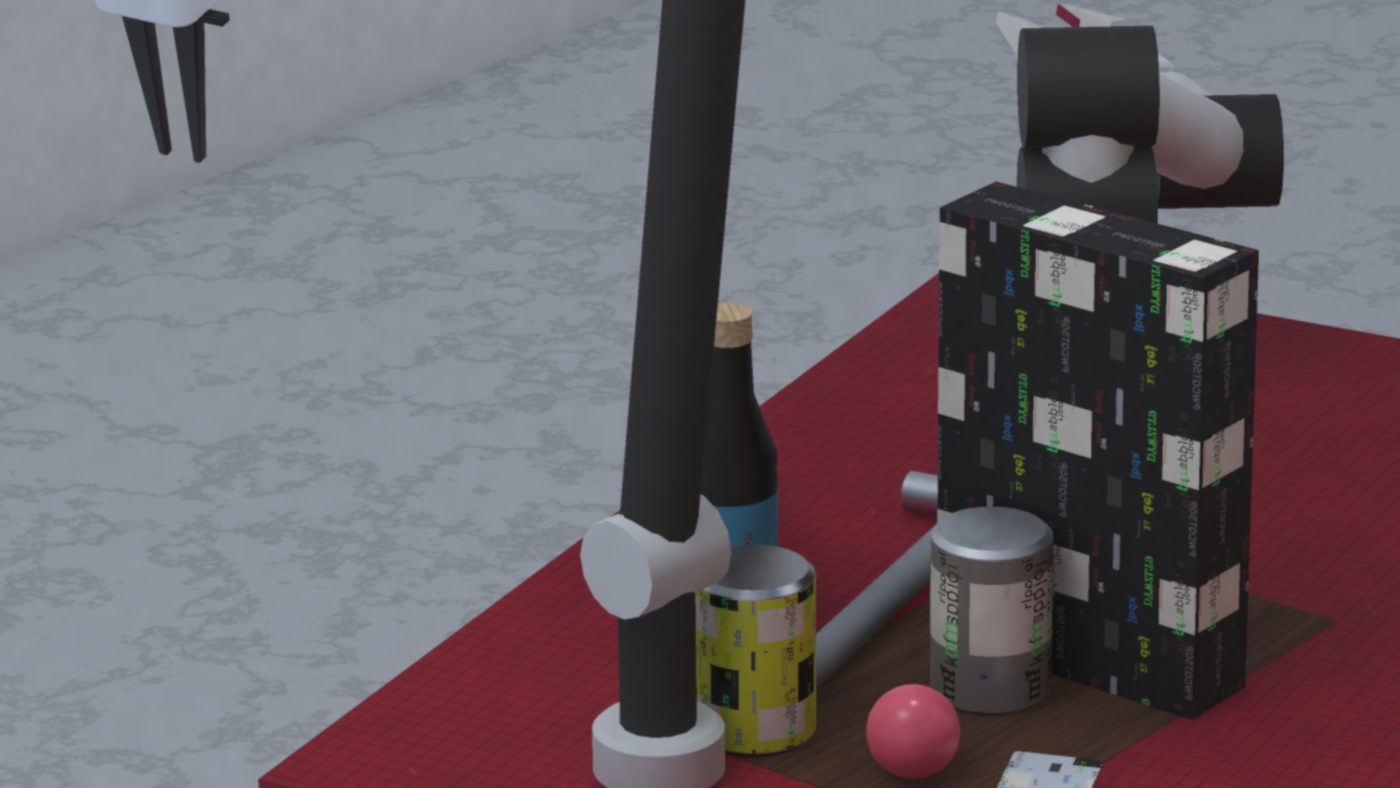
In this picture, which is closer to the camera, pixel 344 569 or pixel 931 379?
pixel 931 379

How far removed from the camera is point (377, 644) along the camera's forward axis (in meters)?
5.384

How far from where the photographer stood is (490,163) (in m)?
6.699

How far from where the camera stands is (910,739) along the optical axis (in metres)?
3.117

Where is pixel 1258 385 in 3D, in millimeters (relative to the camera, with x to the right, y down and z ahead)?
(390, -6, 3708)

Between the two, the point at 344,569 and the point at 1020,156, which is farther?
the point at 344,569

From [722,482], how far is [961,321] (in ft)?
0.577

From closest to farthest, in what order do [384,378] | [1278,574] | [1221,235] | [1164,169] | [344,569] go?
[1278,574] < [1164,169] < [344,569] < [384,378] < [1221,235]

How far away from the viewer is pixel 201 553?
5597 millimetres

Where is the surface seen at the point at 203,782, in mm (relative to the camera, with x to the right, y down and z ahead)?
(-477, 373, 5100)

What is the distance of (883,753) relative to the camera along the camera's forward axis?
3.127 meters

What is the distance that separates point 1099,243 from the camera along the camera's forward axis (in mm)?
3159

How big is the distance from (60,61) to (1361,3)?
1886 millimetres

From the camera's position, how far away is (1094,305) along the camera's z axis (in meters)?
3.166

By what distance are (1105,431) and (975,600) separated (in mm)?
128

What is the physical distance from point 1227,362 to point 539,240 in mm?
3338

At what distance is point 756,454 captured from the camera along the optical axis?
10.607ft
